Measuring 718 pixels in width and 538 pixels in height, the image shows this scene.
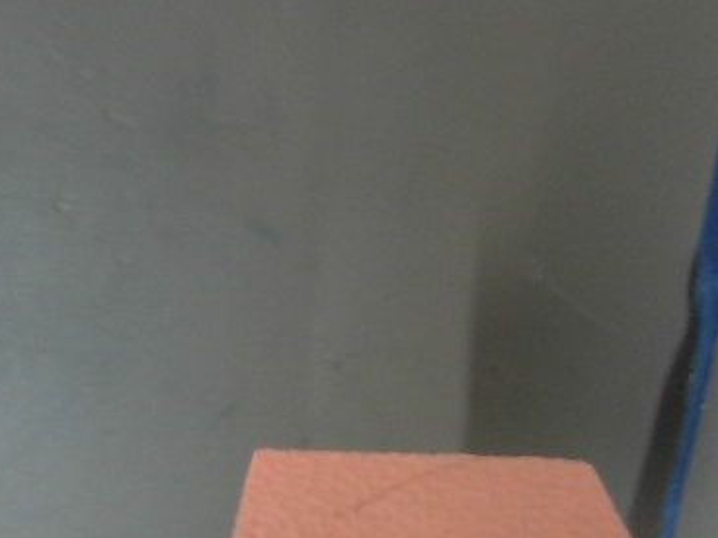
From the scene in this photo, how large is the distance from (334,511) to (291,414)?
0.098 m

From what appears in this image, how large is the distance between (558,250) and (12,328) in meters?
0.135

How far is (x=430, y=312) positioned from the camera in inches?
8.68

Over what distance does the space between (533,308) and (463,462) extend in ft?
0.266

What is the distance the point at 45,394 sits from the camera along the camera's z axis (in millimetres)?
227

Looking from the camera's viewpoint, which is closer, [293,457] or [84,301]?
[293,457]

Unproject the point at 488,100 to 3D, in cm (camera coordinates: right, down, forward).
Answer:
(3.0, -3.9, 21.0)

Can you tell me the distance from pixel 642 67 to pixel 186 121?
0.344ft

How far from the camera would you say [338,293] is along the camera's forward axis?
0.220 meters

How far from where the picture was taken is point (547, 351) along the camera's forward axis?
22.2 centimetres

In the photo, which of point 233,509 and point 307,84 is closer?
point 307,84

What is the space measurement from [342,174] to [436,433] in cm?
6.9

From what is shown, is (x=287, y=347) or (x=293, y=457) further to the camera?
(x=287, y=347)

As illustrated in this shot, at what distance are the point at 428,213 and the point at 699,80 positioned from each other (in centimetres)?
6.8

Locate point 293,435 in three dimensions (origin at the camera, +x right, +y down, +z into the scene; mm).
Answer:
(-17, 42, 228)

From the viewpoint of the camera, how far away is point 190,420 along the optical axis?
22.8 centimetres

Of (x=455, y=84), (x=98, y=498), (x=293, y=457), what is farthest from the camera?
(x=98, y=498)

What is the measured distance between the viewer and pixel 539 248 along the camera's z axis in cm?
21.7

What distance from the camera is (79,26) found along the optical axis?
0.682 ft

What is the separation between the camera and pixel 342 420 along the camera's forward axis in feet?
0.744

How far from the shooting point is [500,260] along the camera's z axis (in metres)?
0.218

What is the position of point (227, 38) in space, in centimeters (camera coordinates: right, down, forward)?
(-3.0, -5.2, 20.8)

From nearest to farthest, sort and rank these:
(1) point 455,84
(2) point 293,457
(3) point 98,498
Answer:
(2) point 293,457 < (1) point 455,84 < (3) point 98,498
